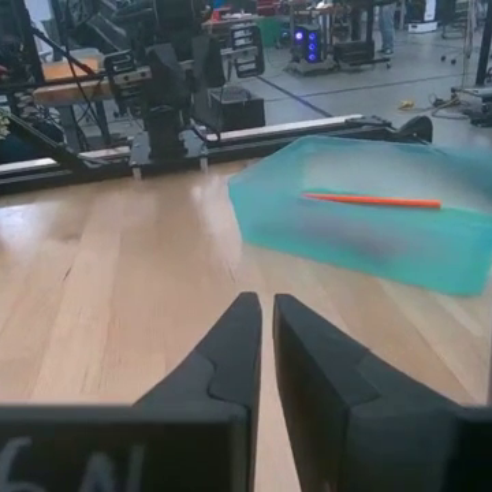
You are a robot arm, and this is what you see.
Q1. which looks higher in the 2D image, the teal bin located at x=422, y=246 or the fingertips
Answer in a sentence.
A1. The teal bin located at x=422, y=246 is higher in the 2D image.

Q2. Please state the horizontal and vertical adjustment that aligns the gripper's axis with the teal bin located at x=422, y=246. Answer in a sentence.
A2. To center the teal bin located at x=422, y=246 on the tool axis, the gripper moves 0.146 m right and 0.072 m down.

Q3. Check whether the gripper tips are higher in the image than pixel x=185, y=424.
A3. Yes.

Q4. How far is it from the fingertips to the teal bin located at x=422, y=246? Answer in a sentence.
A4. Measured at the fingertips, my distance to the teal bin located at x=422, y=246 is 0.290 m.

